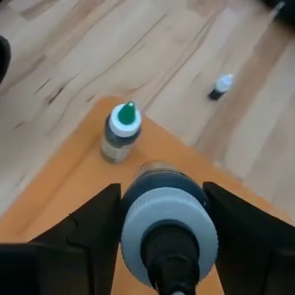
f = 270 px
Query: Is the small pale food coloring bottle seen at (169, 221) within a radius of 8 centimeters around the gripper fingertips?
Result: Yes
